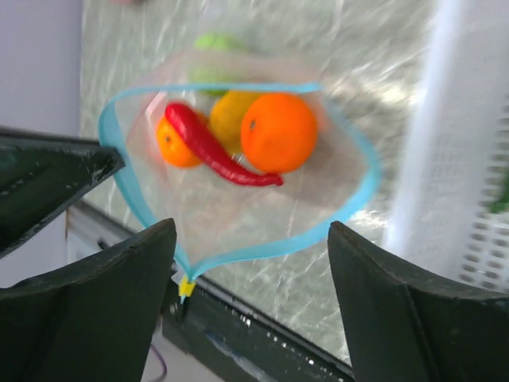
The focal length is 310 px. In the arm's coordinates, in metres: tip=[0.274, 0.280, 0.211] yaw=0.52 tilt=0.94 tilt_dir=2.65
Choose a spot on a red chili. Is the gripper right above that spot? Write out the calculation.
Red chili: at (193, 131)
Going straight down, the gripper lands at: (375, 187)
Gap right in the image ≈ -0.162 m
Gap up in the image ≈ 0.056 m
Image right, in the arm's axes = (cos(yaw), sin(yaw)) = (cos(0.52), sin(0.52)) = (0.868, 0.497)
Image up, in the arm's axes = (-sin(yaw), cos(yaw)) = (-0.497, 0.868)
Move = gap right · image right + gap up · image up = -0.162 · (0.868, 0.497) + 0.056 · (-0.497, 0.868) = (-0.168, -0.032) m
Goal = tip + move = (0.274, 0.280) + (-0.168, -0.032) = (0.106, 0.248) m
Distance to move = √((-0.168)² + (-0.032)²) = 0.171 m
Lined up (within 0.02 m)? 0.171 ≥ 0.02, so no
